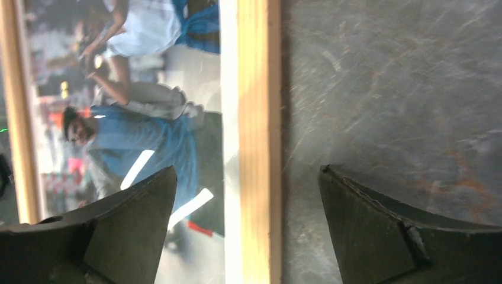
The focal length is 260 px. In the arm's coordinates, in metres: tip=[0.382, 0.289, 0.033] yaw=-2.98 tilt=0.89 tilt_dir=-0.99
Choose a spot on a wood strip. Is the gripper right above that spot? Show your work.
Wood strip: pixel (262, 167)
Spot straight below the gripper: (261, 165)
Offset right in the image ≈ 0.001 m
Offset up in the image ≈ 0.000 m
Image right, in the arm's axes = (cos(yaw), sin(yaw)) = (cos(-2.98), sin(-2.98)) = (-0.987, -0.161)
Image up, in the arm's axes = (-sin(yaw), cos(yaw)) = (0.161, -0.987)
Move = offset right * image right + offset up * image up = 0.001 * (-0.987, -0.161) + 0.000 * (0.161, -0.987) = (-0.001, 0.000) m
New position = tip + move = (0.382, 0.289) + (-0.001, 0.000) = (0.381, 0.289) m
Length of the move = sqrt((-0.001)^2 + 0.000^2) = 0.001 m
Lined up (within 0.02 m)? 0.001 < 0.02, so yes
